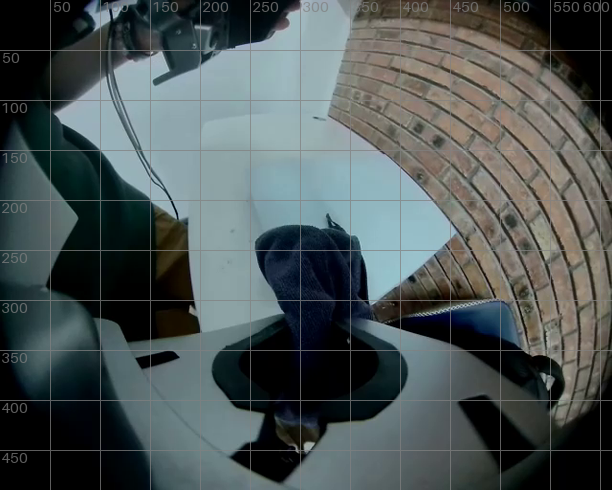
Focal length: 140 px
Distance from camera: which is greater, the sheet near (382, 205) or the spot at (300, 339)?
That's the sheet near (382, 205).

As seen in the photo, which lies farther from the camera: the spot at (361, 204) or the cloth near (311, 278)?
The spot at (361, 204) is farther.

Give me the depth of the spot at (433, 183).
I'd estimate 351 mm.

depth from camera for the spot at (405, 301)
Approximately 585 mm.

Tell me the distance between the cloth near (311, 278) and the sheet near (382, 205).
I get 272 mm.

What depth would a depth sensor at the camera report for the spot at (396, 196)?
It's roughly 326 mm from the lens.

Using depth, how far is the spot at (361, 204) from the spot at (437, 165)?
They're about 315 mm apart.

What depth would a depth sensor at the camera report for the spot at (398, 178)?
Around 381 mm.

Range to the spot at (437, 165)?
Somewhere near 318 mm.

